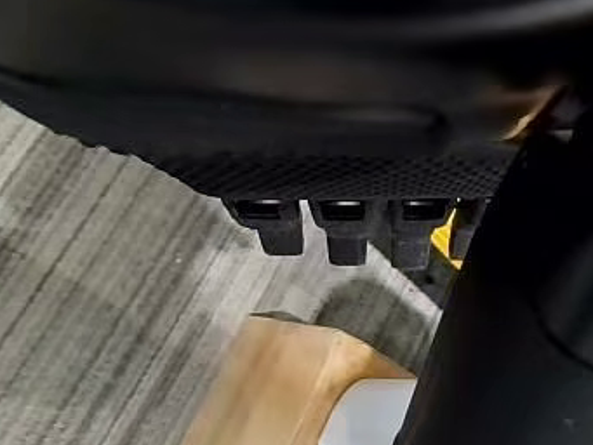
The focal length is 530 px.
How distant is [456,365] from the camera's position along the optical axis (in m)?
0.059

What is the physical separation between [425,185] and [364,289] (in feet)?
1.894

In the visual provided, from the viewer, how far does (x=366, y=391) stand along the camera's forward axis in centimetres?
41.1

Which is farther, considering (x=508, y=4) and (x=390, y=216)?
(x=390, y=216)

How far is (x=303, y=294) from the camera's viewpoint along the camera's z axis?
2.010ft

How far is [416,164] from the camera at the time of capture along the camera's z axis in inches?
3.17

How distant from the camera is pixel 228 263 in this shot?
57.5 cm

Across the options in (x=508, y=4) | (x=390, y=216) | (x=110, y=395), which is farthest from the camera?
(x=110, y=395)

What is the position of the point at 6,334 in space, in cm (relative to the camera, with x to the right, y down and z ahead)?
(-25.0, 10.1, 49.4)

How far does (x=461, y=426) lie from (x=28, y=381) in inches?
20.44

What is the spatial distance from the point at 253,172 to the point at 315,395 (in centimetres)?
37.8

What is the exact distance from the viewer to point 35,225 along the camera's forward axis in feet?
1.686

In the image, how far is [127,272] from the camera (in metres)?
0.534

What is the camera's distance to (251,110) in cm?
6.5

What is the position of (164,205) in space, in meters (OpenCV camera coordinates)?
(-0.127, -0.013, 0.555)

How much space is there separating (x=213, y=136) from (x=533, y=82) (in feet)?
0.129

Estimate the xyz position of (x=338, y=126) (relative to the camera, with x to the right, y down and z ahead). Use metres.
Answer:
(0.005, -0.011, 0.065)

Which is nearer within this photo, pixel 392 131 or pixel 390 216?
pixel 392 131

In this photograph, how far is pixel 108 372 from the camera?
516 millimetres

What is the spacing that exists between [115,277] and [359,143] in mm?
497

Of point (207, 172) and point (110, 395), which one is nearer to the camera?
point (207, 172)

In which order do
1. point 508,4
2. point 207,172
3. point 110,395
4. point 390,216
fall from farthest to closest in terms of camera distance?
point 110,395 > point 390,216 > point 207,172 > point 508,4
